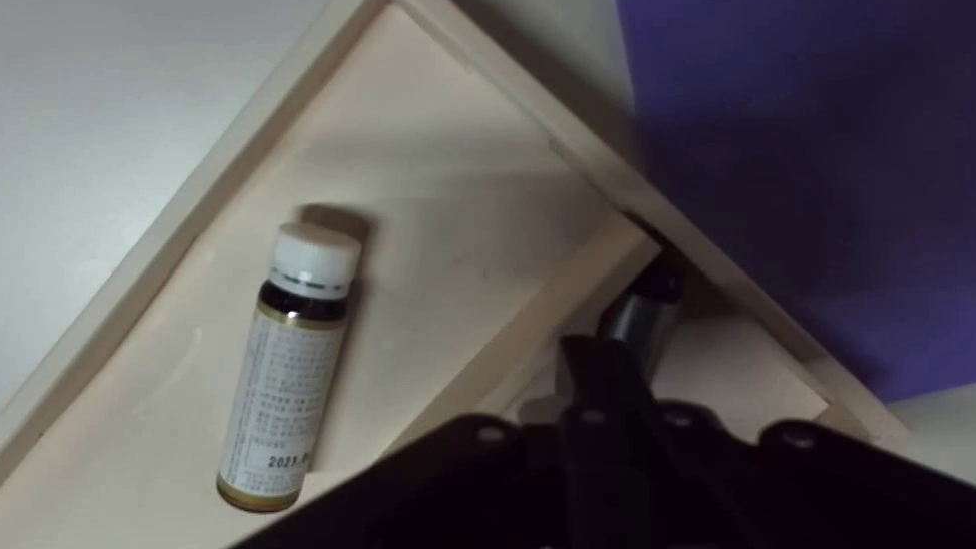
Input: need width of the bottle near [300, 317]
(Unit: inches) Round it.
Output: 1 inch or so.
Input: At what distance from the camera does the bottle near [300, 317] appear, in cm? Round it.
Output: 18 centimetres or so.
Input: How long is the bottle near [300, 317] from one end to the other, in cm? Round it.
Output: around 8 centimetres
